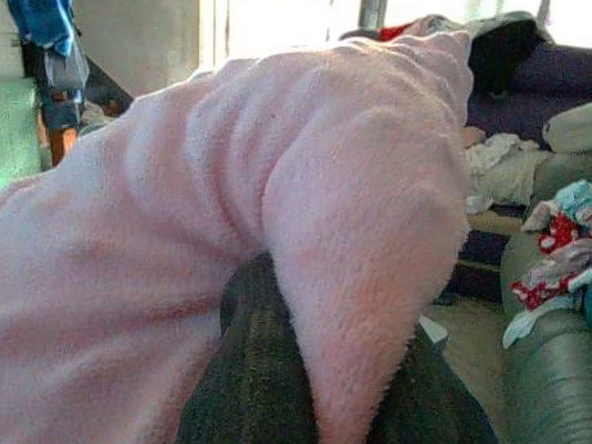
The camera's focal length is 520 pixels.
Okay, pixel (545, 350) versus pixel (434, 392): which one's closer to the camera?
pixel (434, 392)
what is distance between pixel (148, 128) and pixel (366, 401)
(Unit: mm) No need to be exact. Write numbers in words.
eighty-three millimetres
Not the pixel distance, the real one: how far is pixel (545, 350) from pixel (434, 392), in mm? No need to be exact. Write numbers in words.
one thousand nine millimetres
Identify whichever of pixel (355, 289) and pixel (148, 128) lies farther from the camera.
pixel (148, 128)
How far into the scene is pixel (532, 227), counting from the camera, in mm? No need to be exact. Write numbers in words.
one thousand three hundred twenty-nine millimetres
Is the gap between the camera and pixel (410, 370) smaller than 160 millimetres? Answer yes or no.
yes
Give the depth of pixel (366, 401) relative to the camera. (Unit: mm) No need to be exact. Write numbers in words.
sixty-two millimetres
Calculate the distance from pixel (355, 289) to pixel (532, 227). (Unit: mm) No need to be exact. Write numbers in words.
one thousand three hundred eighty-nine millimetres
